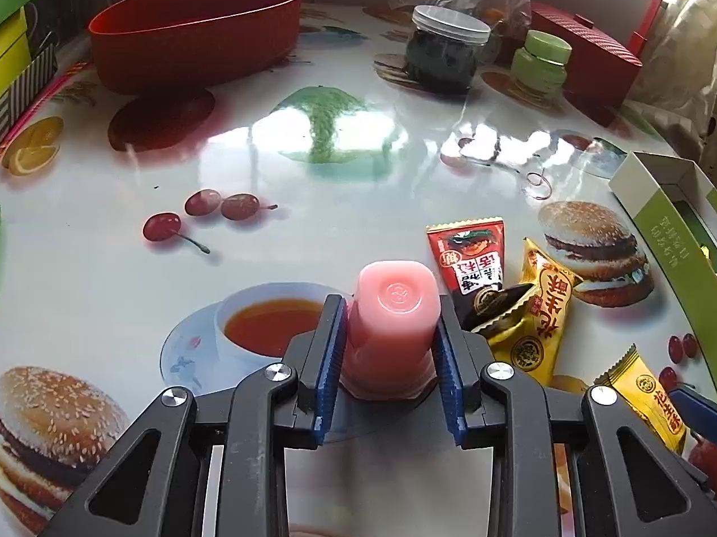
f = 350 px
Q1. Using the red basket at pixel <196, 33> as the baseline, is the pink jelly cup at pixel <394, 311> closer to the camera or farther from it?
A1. closer

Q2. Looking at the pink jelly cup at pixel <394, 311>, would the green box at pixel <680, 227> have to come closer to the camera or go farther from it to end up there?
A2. closer

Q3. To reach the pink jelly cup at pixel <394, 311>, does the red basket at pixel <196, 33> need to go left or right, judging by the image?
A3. right

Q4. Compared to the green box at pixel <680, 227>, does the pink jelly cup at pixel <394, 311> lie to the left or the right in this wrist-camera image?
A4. left

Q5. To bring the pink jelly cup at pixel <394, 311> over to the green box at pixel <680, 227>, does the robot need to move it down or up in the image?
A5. up

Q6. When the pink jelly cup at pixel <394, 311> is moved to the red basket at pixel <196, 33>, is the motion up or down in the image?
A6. up

